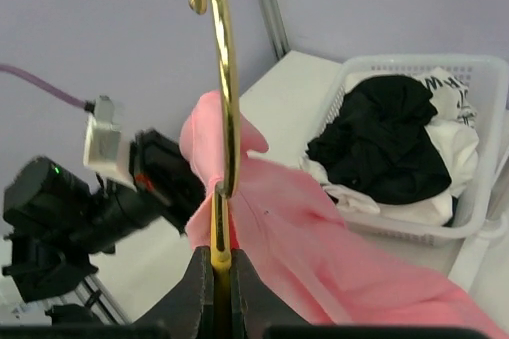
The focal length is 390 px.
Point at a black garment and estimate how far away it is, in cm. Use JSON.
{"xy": [376, 150], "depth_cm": 51.5}
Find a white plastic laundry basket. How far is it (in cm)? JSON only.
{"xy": [485, 73], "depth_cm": 62.0}
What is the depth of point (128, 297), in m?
0.713
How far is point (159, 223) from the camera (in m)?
0.791
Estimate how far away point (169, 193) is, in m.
0.374
